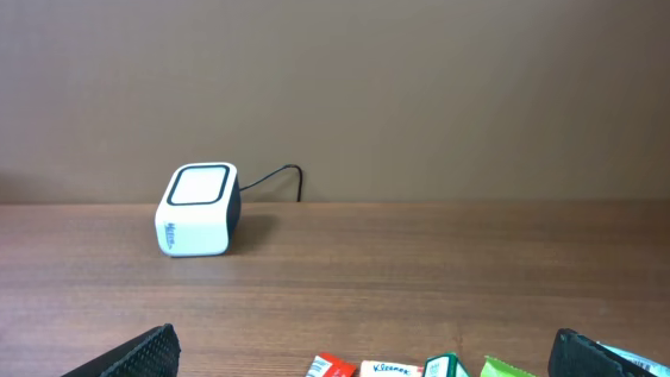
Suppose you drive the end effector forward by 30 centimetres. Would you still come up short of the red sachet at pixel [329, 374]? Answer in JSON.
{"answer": false}
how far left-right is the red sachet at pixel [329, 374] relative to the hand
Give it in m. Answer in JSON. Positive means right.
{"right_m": -0.029}
